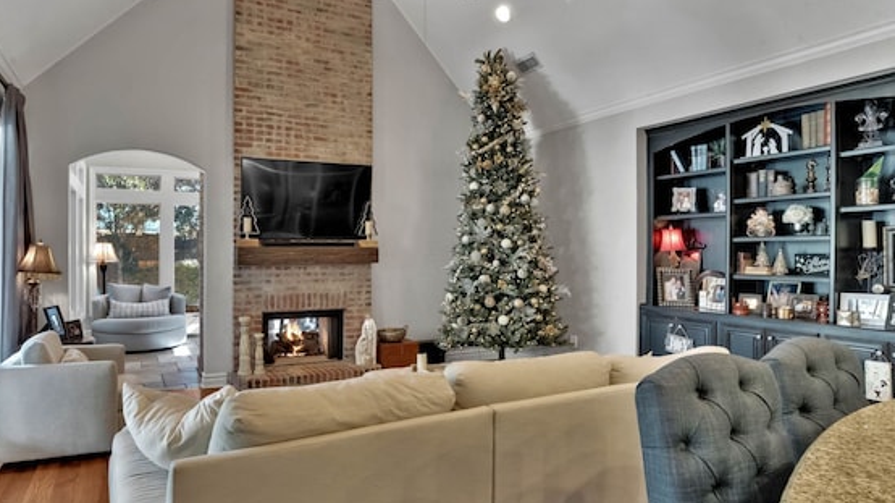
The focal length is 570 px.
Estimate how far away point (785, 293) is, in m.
4.797
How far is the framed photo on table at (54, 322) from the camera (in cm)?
506.6
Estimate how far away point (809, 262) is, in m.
4.637
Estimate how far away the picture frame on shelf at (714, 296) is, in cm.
518.8
